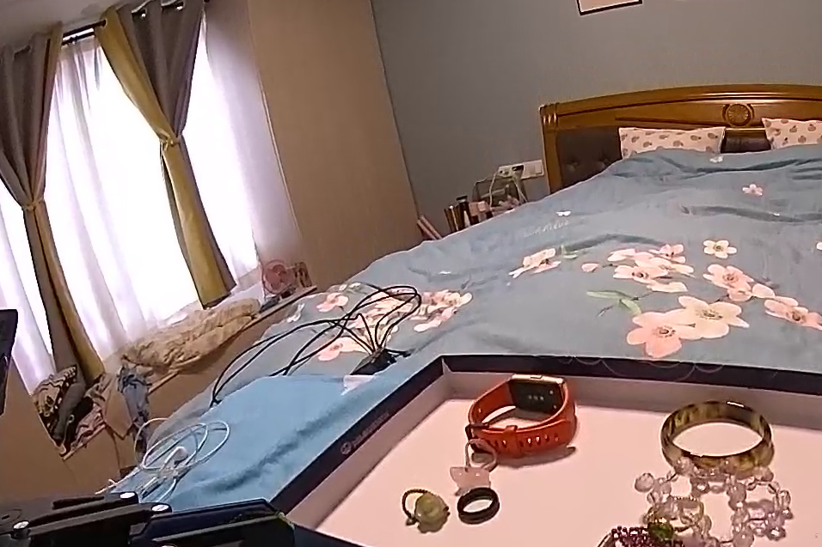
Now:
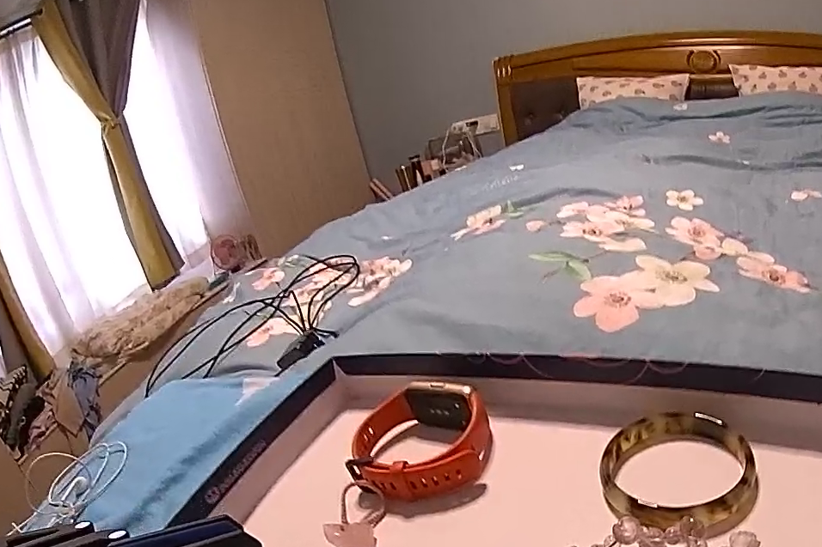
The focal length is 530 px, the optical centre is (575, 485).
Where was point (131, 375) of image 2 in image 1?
[185, 385]
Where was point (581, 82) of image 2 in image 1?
[623, 132]
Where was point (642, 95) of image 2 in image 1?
[681, 147]
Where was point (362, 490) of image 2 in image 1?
[475, 450]
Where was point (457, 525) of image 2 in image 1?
[553, 473]
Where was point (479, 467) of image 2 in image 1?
[570, 435]
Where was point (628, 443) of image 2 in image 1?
[680, 421]
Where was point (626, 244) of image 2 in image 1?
[670, 286]
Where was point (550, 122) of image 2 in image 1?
[594, 170]
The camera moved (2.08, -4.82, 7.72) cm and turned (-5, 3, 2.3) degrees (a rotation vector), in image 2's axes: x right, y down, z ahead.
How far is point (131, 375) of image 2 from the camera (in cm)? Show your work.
Match in image 1: (185, 385)
Lens distortion: too large to triangulate
Estimated depth ~ 148.2 cm
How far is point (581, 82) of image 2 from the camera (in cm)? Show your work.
Match in image 1: (623, 132)
Lens distortion: too large to triangulate
Estimated depth ~ 163.5 cm
